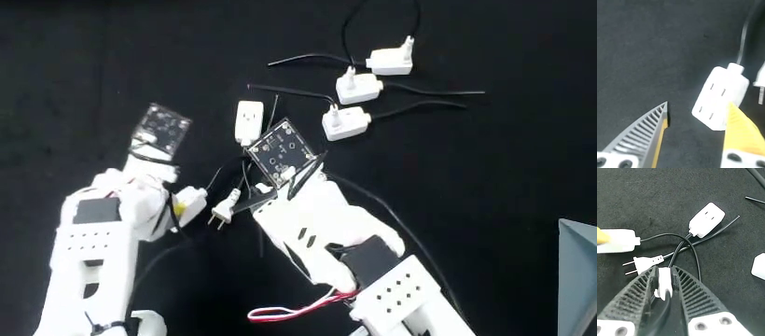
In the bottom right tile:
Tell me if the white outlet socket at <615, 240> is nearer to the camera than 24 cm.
Yes

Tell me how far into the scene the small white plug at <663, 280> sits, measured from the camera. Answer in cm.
Around 12.9 cm.

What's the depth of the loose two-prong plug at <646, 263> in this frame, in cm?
It's roughly 20.3 cm from the lens.

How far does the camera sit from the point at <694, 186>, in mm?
268 mm or so.

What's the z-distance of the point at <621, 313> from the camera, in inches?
It's roughly 3.3 in from the lens.

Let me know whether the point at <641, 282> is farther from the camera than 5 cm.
Yes

